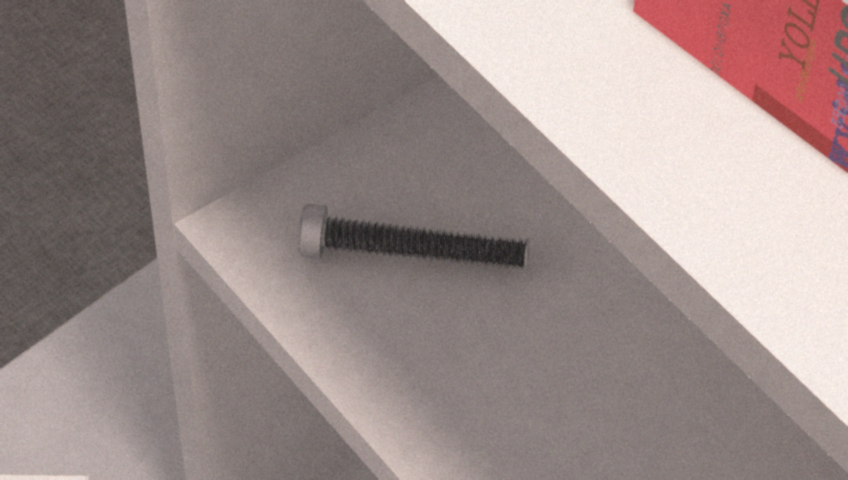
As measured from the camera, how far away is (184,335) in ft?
2.313

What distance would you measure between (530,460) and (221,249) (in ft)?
0.371

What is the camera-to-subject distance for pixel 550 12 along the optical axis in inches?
18.14

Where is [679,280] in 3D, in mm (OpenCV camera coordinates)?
(48, 8, 424)

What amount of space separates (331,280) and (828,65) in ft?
0.831

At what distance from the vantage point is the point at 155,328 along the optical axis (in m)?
0.878

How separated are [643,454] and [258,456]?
0.209m

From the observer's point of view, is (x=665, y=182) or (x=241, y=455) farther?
(x=241, y=455)

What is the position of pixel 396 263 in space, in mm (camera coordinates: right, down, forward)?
(-8, 7, 653)

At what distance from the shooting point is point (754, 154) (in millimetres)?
438

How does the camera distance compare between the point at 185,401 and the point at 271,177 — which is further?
the point at 185,401

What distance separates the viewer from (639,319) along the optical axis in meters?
0.642

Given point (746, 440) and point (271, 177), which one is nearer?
point (746, 440)

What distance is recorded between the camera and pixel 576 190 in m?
0.441

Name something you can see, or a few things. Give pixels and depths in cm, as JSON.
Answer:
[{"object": "bolt", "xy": [402, 241], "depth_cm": 64.3}]

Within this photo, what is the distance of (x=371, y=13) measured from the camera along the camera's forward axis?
654 millimetres

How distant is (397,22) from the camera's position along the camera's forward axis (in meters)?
0.470

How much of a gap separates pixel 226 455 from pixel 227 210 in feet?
0.444
